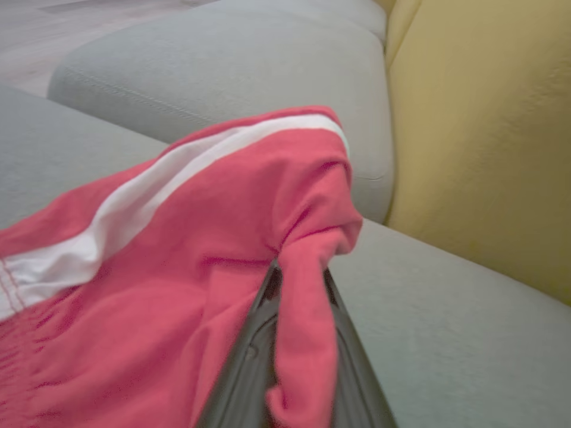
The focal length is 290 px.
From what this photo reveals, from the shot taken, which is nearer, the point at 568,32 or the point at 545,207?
the point at 568,32

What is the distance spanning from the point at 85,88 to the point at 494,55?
0.51 m

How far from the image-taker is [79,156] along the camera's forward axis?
0.25 m

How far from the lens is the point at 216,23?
2.204 ft

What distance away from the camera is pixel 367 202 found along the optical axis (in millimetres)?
445

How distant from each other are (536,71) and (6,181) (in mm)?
453

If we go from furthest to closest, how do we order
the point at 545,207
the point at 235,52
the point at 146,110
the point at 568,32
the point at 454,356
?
the point at 235,52, the point at 146,110, the point at 545,207, the point at 568,32, the point at 454,356

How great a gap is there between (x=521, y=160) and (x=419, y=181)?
0.364 feet

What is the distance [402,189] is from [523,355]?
23.1 centimetres

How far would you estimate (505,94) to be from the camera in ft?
0.94

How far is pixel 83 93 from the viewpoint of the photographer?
1.329 ft

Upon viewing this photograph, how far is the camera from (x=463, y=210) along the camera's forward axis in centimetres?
34.8

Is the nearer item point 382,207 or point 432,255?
point 432,255

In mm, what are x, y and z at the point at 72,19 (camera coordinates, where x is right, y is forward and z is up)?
(-921, 1254, 843)

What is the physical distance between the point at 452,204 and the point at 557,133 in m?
0.12

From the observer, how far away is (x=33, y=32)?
3.574 ft

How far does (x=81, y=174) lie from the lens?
0.23 meters

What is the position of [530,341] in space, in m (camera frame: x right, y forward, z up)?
(0.219, 0.250, -0.114)

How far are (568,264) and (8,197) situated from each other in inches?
22.20

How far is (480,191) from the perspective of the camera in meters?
0.33

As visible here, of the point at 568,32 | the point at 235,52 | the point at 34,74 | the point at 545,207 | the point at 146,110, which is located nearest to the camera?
the point at 568,32

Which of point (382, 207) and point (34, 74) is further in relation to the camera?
point (34, 74)

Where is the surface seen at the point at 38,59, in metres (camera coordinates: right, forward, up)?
(-0.831, 0.975, 0.520)
